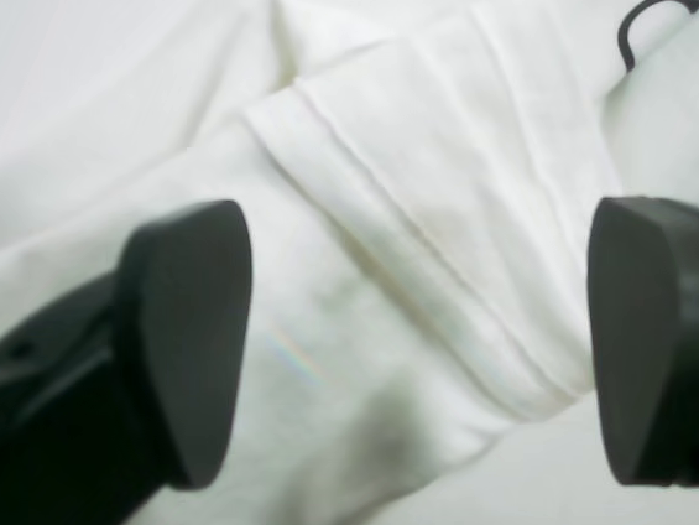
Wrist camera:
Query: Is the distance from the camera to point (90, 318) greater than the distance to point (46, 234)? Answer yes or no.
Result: no
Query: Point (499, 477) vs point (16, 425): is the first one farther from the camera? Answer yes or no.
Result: yes
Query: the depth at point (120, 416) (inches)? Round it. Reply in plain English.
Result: The depth is 3 inches.
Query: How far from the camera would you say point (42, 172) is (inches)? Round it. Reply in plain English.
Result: About 8 inches.
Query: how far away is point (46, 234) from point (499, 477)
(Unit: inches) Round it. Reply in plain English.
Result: It comes to 6 inches.
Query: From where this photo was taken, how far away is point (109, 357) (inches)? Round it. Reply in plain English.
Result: 3 inches, roughly.
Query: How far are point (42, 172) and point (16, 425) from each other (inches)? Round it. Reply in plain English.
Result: Looks like 6 inches.
